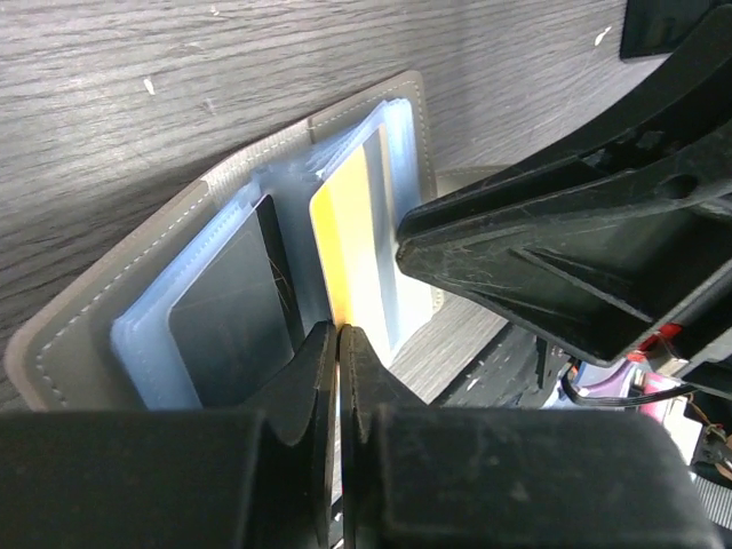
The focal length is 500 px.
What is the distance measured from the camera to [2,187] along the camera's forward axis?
9.0cm

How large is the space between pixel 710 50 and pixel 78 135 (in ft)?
0.566

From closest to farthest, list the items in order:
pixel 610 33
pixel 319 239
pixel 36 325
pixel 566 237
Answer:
pixel 36 325 → pixel 319 239 → pixel 566 237 → pixel 610 33

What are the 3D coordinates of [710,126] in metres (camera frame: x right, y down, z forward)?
(0.107, -0.046, 0.157)

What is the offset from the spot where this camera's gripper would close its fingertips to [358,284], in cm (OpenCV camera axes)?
(0.7, -1.6, 0.6)

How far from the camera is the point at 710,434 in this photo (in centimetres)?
127.8

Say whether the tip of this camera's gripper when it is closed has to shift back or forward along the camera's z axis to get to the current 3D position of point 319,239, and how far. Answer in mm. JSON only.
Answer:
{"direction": "back", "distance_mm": 20}

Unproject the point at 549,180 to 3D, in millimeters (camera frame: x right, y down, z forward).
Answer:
(60, -31, 165)

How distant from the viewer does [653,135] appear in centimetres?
15.8

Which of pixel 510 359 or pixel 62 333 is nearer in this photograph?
pixel 62 333

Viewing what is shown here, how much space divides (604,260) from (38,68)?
0.157 m

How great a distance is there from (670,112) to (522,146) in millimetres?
117

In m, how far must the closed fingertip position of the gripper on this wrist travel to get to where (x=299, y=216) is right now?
0.041

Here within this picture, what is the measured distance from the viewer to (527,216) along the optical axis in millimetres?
150

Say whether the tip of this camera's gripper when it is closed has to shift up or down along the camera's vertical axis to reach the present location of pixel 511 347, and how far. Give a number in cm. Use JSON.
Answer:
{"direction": "down", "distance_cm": 2.9}

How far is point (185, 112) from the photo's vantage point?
0.116 metres

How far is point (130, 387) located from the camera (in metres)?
0.116

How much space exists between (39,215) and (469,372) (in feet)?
0.789

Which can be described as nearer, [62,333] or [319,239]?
[62,333]

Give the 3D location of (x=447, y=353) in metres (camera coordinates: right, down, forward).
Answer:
(0.042, 0.041, 0.259)

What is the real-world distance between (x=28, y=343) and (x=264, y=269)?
0.056m

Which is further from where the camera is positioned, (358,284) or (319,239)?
(358,284)

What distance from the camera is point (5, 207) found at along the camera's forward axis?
91mm

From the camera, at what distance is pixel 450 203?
0.558 feet

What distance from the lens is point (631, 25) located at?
1.133ft

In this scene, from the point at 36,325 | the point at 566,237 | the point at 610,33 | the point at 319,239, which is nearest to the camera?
the point at 36,325

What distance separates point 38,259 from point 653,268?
0.168m
